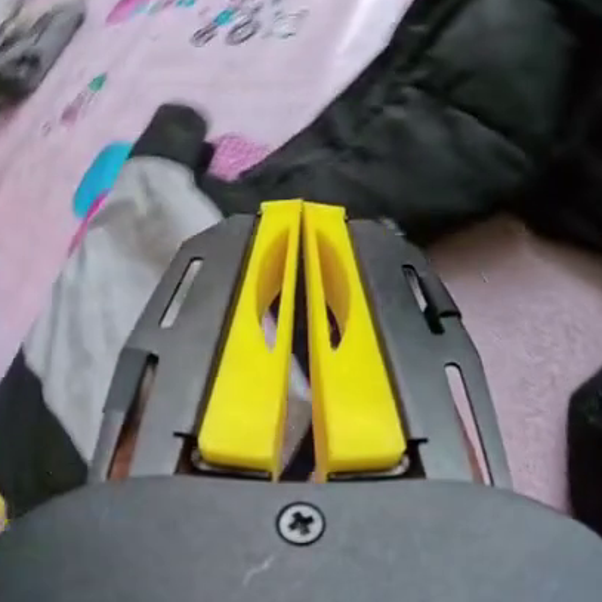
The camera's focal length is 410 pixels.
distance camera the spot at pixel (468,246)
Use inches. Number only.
11
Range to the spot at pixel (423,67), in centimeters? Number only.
28
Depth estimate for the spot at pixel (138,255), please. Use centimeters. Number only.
30
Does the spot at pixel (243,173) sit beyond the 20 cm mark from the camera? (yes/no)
yes
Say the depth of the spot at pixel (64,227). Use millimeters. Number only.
439
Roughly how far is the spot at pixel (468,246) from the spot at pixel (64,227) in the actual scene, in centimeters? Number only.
43
